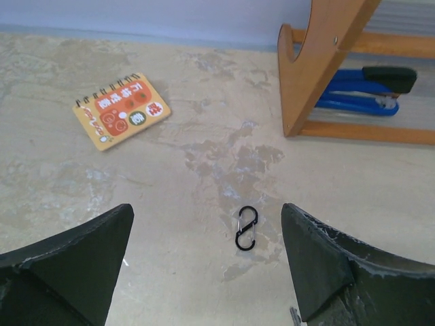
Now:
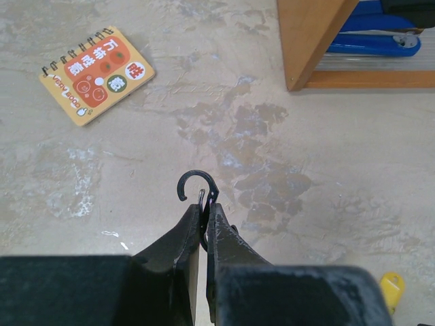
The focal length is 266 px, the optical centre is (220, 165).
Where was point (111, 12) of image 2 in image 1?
[140, 62]
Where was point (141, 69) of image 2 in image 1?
[160, 108]
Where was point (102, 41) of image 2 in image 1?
[129, 83]
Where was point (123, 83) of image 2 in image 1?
[142, 118]
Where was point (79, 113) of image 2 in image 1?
[102, 139]
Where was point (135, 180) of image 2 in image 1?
[143, 203]
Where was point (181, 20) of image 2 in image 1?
[197, 73]
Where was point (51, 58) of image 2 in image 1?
[84, 93]
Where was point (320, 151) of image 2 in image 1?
[311, 190]
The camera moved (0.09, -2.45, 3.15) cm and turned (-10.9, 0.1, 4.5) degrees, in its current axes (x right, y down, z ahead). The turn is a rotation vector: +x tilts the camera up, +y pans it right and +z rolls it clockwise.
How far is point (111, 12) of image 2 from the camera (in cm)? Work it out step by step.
Match in image 1: (140, 62)
Lens distortion: small
Without the rotation = (140, 62) rotated by (10.9, -0.1, -4.5) degrees = (121, 6)
Disparity in x = 121 - 111 = 10 px
Pixels from centre = 121 - 220 = -99 px
Depth = (focal length × move right - pixels from centre × move ahead) / disparity = (266 × 0.09 - (-99) × 3.15) / 10 = (23.94 - (-311.85)) / 10 = 335.79 / 10 = 33.6 cm
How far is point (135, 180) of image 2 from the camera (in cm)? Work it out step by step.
Match in image 1: (143, 203)
Lens distortion: small
Without the rotation = (143, 203) rotated by (10.9, -0.1, -4.5) degrees = (145, 158)
Disparity in y = 158 - 180 = -22 px
Pixels from centre = 158 - 165 = -7 px
Depth = (focal length × move down - pixels from centre × move ahead) / disparity = (266 × (-2.45) - (-7) × 3.15) / (-22) = (-651.7 - (-22.05)) / (-22) = -629.65 / (-22) = 28.6 cm
